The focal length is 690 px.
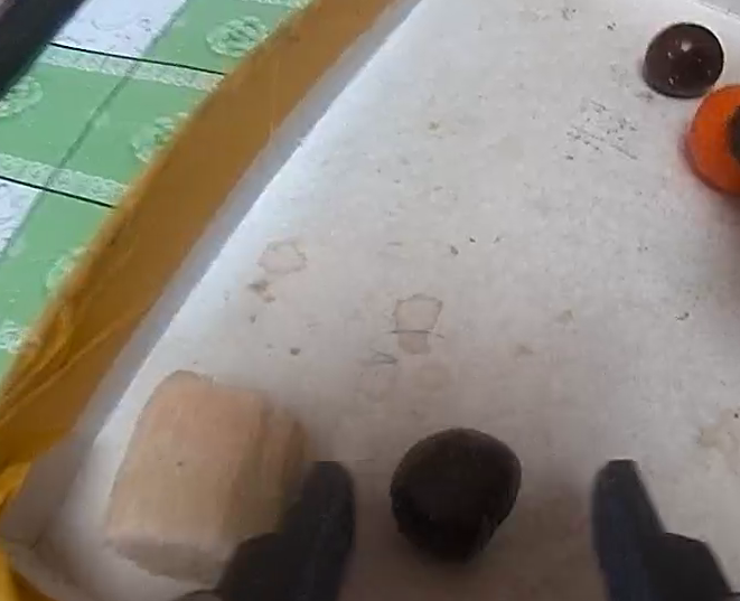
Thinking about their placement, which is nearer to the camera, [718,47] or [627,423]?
[627,423]

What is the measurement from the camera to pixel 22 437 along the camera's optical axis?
11.7cm

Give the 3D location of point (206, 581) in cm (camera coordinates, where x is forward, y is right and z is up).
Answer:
(12.0, -3.2, -5.3)

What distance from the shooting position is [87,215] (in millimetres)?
181

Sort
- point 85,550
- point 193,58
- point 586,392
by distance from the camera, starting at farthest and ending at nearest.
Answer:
point 193,58 > point 586,392 > point 85,550

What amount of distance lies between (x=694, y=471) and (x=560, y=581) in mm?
42

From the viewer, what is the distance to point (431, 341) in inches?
6.31

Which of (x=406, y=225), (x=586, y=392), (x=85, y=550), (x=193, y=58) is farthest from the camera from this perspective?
(x=193, y=58)

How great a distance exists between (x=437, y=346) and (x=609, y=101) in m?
0.11

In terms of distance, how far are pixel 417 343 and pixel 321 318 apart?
2.3 cm

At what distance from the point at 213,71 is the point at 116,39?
4.5cm

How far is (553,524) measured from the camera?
13.6 cm

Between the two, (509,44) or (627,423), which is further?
(509,44)

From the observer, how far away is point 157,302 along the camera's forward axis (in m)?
0.15

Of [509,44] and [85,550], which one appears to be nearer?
[85,550]

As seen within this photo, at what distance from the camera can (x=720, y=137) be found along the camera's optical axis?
173mm

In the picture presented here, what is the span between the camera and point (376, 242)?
6.89 inches

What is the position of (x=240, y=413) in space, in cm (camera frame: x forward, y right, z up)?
(12.1, -2.4, -2.0)

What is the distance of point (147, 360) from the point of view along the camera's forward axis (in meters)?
0.15

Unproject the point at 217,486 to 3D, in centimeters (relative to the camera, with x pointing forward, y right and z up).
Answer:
(11.3, -2.7, -3.1)

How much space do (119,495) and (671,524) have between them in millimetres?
113

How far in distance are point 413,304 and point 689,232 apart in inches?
3.28

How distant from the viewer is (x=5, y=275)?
0.17 meters
